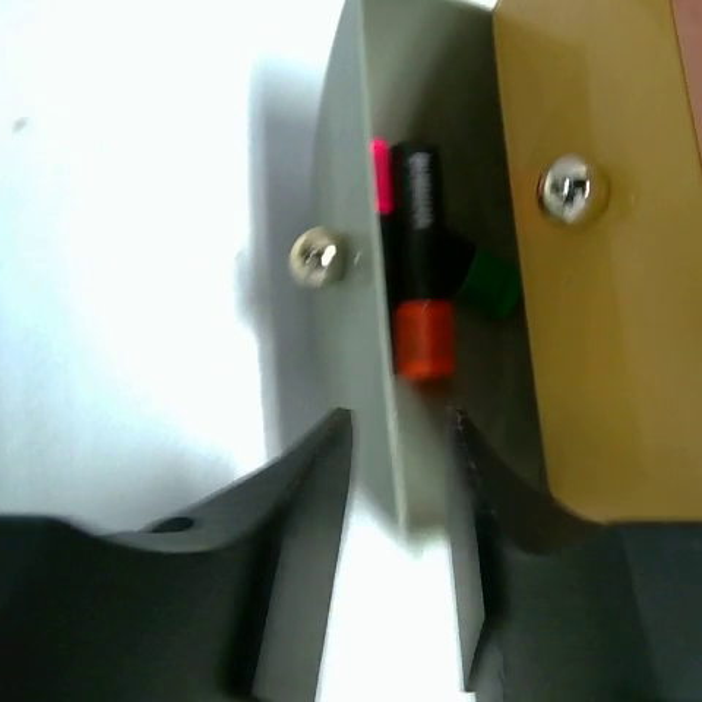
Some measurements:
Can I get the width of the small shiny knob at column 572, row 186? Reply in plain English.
Close to 22 millimeters.
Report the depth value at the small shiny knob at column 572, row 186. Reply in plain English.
It's roughly 180 millimeters from the lens.
